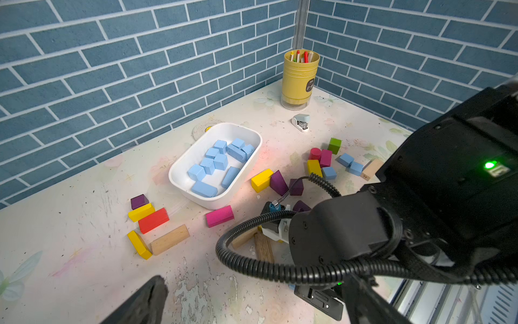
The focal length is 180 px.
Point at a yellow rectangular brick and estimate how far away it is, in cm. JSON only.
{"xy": [141, 247], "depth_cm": 35.9}
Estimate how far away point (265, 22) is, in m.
0.68
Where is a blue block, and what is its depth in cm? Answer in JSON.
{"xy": [197, 173], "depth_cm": 46.0}
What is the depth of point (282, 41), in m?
0.79
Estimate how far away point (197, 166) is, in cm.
47.6
